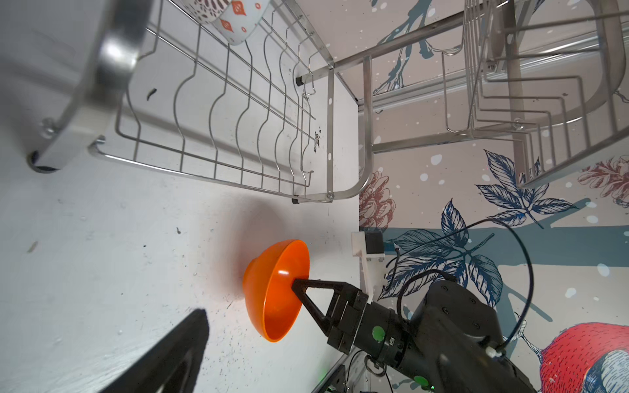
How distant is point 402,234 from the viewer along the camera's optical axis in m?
0.72

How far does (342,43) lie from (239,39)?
18.50 inches

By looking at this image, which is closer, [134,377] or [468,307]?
[134,377]

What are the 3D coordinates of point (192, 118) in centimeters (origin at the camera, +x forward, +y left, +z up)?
(25.3, 13.9, 7.9)

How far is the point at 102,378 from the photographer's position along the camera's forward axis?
18.0 cm

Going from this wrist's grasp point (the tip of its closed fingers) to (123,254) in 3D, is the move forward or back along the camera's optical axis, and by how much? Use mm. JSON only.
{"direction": "forward", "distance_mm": 102}

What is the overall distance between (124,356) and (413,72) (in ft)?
2.75

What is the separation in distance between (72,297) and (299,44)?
0.49 m

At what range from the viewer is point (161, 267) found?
221mm

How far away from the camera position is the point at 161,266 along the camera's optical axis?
0.724 feet

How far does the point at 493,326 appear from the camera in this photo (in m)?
0.21

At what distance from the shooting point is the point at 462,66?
2.156 feet

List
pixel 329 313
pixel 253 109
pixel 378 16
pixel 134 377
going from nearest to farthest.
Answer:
pixel 134 377 < pixel 329 313 < pixel 253 109 < pixel 378 16

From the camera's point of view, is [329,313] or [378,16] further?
[378,16]

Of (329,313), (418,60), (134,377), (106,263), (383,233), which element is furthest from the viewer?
(383,233)

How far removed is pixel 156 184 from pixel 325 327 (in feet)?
0.81

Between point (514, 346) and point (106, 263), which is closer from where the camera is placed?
point (106, 263)

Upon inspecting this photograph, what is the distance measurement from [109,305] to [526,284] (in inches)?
31.71

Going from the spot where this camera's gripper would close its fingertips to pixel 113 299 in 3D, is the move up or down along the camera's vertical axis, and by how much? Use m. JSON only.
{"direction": "down", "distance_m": 0.035}

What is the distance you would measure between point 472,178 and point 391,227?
268mm

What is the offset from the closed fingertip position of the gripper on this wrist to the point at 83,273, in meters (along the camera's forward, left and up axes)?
(0.080, 0.181, -0.009)

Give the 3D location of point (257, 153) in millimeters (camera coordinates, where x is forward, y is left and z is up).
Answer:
(339, 85, 55)

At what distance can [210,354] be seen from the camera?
260mm

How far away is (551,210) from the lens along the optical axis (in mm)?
541

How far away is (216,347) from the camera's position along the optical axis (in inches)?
10.54

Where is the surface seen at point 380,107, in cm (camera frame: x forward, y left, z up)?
(81.2, -24.6, 29.1)

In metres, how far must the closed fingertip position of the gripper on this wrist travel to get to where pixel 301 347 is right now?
0.39
